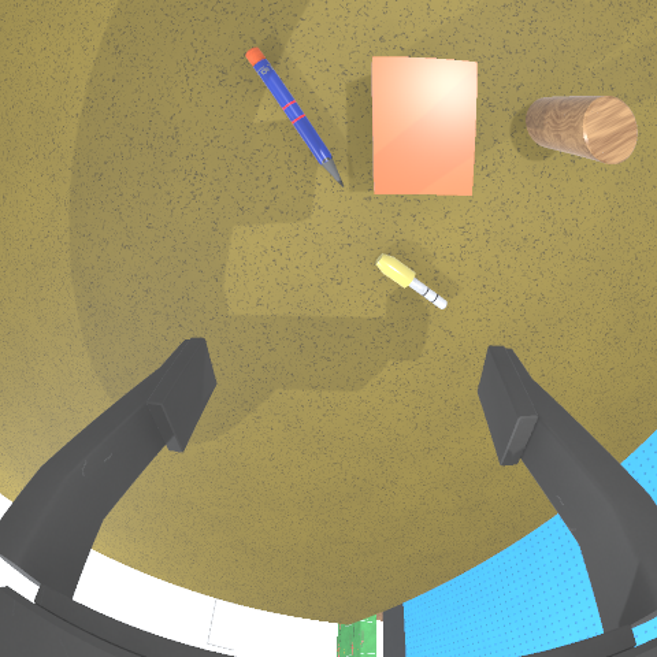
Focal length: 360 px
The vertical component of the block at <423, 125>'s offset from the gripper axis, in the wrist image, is 8.3 centimetres up.
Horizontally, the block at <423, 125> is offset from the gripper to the right.
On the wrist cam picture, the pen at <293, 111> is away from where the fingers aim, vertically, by 9.2 centimetres up.
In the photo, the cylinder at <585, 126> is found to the right of the gripper.
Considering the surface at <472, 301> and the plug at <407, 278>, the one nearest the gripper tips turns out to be the plug at <407, 278>.
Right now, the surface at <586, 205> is 18.6 centimetres from the gripper tips.
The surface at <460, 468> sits 25.6 centimetres from the gripper's fingertips.
